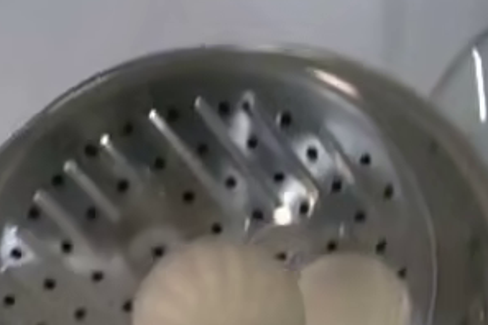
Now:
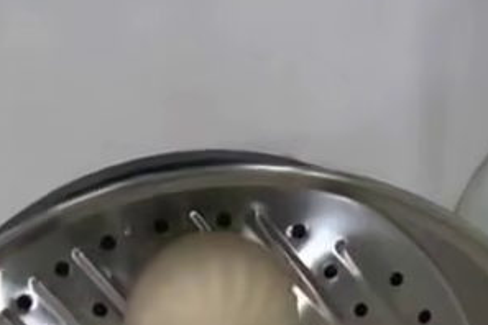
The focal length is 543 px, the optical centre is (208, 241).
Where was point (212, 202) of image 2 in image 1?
[212, 90]
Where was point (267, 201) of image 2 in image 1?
[258, 88]
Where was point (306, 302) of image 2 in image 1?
[292, 179]
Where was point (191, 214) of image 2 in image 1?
[196, 101]
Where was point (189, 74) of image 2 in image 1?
out of view
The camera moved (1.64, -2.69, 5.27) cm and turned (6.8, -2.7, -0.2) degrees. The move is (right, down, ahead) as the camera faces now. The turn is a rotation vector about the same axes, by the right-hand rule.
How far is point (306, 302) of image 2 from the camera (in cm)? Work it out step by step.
Match in image 1: (292, 179)
Lens distortion: small
Corrected for the turn = (292, 179) rotated by (-6.8, 2.7, 0.2) degrees = (318, 244)
Disparity in y = 244 - 302 = -58 px
Pixels from centre = 244 - 241 = 3 px
Depth = (focal length * move down - pixels from centre * move ahead) / disparity = (543 * (-2.69) - 3 * 5.27) / (-58) = (-1460.67 - 15.81) / (-58) = -1476.48 / (-58) = 25.5 cm
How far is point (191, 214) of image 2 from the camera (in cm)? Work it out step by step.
Match in image 1: (196, 101)
Lens distortion: small
Corrected for the turn = (196, 101) rotated by (-6.8, 2.7, 0.2) degrees = (222, 168)
Disparity in y = 168 - 214 = -46 px
Pixels from centre = 168 - 241 = -73 px
Depth = (focal length * move down - pixels from centre * move ahead) / disparity = (543 * (-2.69) - (-73) * 5.27) / (-46) = (-1460.67 - (-384.71)) / (-46) = -1075.96 / (-46) = 23.4 cm
